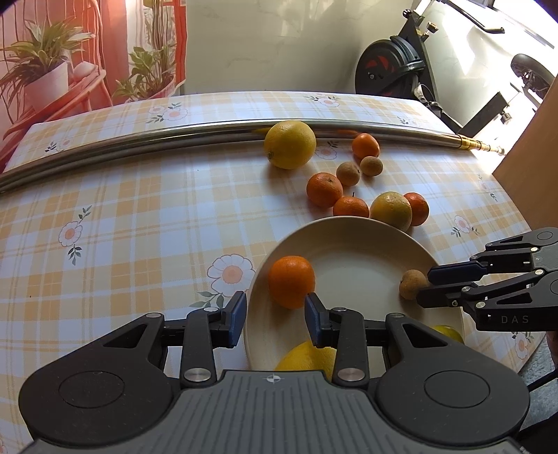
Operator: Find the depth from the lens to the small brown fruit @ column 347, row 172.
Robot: 11.1 inches
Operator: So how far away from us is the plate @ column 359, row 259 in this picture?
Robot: 9.3 inches
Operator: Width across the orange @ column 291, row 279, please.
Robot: 1.3 inches
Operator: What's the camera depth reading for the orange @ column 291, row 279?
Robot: 7.1 inches
